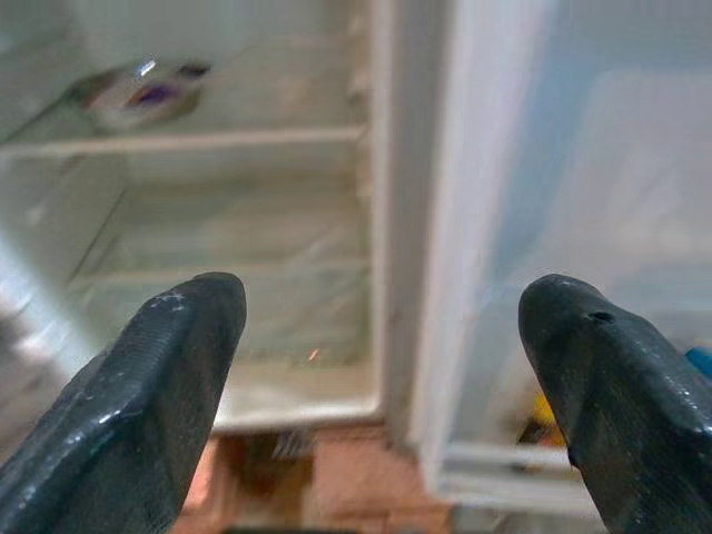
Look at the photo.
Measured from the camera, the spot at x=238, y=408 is 26 in away.
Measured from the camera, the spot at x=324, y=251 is 23 in away.
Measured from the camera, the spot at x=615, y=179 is 11 in away.
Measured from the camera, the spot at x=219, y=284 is 3 in away.
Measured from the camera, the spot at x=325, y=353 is 27 in away.
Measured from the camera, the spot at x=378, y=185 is 15 in away.
